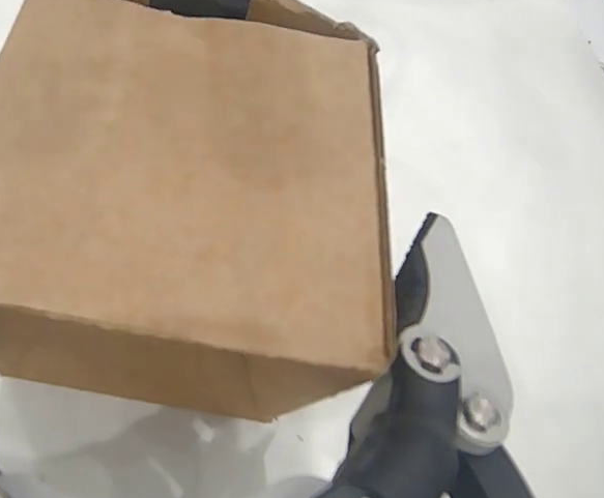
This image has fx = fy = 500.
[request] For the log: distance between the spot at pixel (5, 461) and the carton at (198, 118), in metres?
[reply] ~0.109 metres
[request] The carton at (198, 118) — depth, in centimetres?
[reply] Close to 9.5 centimetres.
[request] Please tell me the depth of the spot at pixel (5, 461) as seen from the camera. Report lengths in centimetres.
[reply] I'd say 12.6 centimetres.
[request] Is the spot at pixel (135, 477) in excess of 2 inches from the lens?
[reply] yes
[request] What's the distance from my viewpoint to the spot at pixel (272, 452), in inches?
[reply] It's about 6.0 inches away.
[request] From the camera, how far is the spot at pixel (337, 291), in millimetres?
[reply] It's about 88 millimetres away.
